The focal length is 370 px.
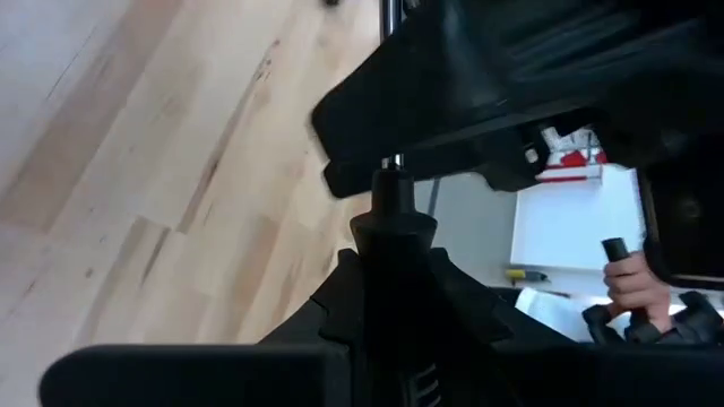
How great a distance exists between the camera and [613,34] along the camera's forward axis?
0.071 metres

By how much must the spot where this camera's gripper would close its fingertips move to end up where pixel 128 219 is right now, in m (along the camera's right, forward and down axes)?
(-0.191, 0.169, -0.009)

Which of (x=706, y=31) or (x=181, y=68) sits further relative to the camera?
(x=181, y=68)

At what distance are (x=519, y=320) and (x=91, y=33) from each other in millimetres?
331

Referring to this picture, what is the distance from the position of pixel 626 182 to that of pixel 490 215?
129.6 cm

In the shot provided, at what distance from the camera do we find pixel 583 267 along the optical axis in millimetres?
3204

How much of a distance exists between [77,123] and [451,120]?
287 millimetres

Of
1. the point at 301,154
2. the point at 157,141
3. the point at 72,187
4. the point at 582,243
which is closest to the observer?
the point at 72,187

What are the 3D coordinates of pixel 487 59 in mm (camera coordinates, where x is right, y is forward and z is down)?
(24, 71, -29)

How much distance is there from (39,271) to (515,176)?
292 millimetres

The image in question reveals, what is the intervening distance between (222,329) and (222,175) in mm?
142

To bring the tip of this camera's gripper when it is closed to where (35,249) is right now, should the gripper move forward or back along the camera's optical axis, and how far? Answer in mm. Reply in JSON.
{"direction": "forward", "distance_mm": 126}

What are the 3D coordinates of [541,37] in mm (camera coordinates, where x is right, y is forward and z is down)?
(35, 72, -34)

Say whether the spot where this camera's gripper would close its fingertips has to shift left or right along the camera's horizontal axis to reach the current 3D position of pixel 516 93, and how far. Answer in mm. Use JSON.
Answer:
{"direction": "right", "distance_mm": 19}

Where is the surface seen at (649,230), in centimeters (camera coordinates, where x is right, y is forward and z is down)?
(10.1, 12.9, 0.8)

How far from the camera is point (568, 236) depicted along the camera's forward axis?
3.341m

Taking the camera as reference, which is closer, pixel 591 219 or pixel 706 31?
pixel 706 31

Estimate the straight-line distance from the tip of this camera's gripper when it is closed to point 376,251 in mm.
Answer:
21

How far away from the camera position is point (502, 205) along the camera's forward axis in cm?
342.2

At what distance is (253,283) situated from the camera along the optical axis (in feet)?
1.193

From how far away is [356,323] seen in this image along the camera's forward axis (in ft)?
0.210

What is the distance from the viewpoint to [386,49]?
7.4 cm

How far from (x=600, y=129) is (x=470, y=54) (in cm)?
7.6

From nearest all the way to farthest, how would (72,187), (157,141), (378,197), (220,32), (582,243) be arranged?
(378,197) → (72,187) → (157,141) → (220,32) → (582,243)

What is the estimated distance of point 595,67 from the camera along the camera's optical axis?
68 mm

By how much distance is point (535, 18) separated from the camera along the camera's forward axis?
0.072m
